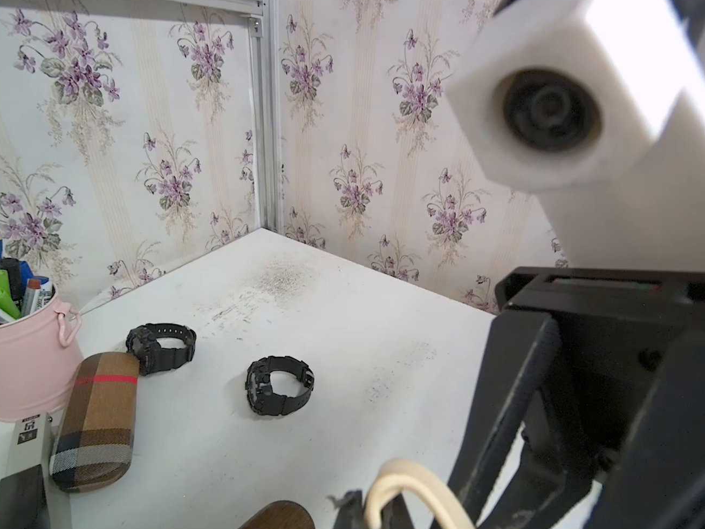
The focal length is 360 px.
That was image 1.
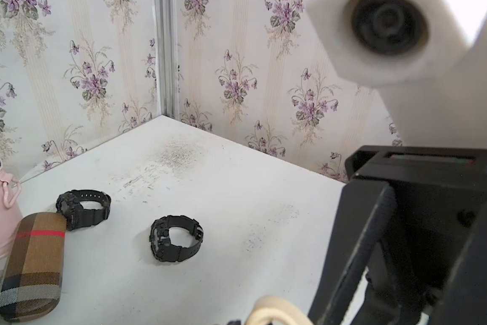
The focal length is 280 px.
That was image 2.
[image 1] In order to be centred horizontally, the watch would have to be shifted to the right.
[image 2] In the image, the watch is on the left.
